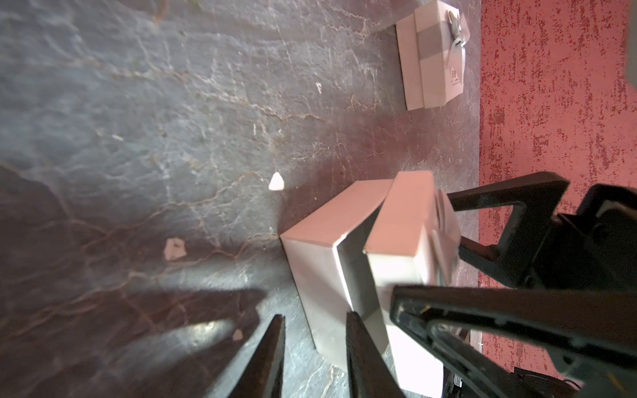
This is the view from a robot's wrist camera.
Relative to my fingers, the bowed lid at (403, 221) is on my right.
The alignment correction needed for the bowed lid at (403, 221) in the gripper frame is 36 mm right and 38 mm up.
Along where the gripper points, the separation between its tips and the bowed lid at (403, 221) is 17 mm.
